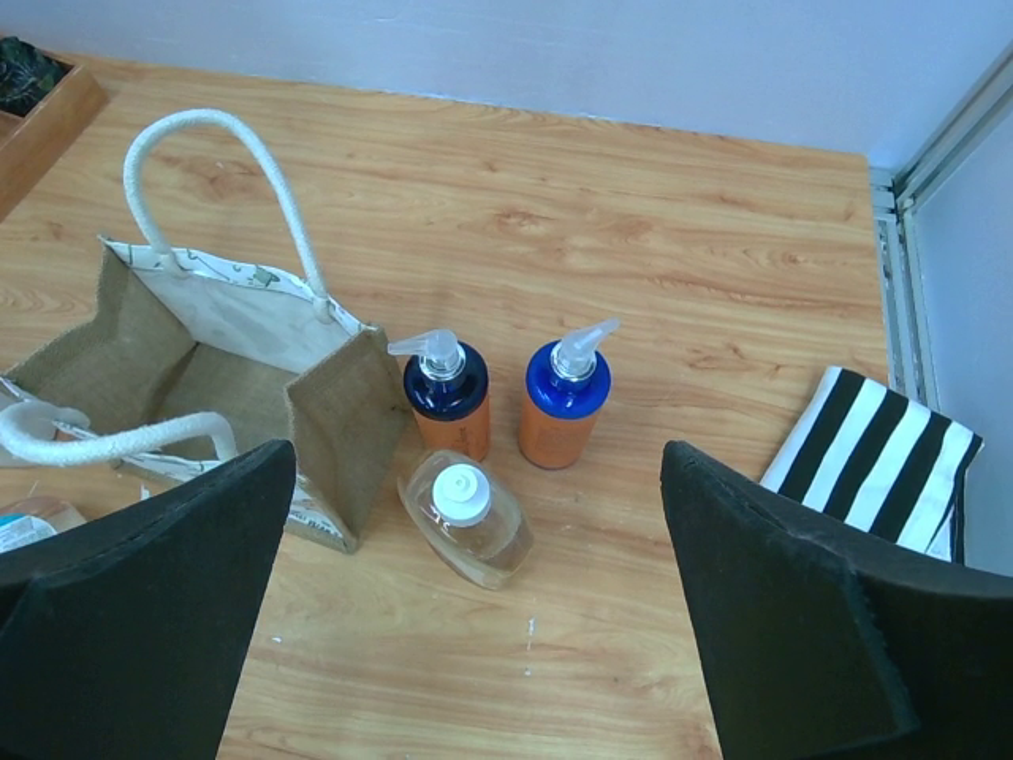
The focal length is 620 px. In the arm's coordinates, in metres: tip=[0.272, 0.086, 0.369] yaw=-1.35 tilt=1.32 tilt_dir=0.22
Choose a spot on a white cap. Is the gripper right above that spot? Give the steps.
White cap: at (467, 515)
Where the gripper would land: (485, 606)
Error right in the picture ≈ -0.007 m
Error up in the picture ≈ 0.027 m
Picture right, in the arm's axes = (cos(yaw), sin(yaw)) = (cos(-1.35), sin(-1.35)) = (0.219, -0.976)
Picture up, in the arm's axes = (-sin(yaw), cos(yaw)) = (0.976, 0.219)
Move = error right × picture right + error up × picture up = -0.007 × (0.219, -0.976) + 0.027 × (0.976, 0.219) = (0.025, 0.013) m
Goal = tip + move = (0.272, 0.086) + (0.025, 0.013) = (0.297, 0.099) m
Length of the move = √(0.025² + 0.013²) = 0.028 m
Lined up (within 0.02 m)? 0.028 ≥ 0.02, so no
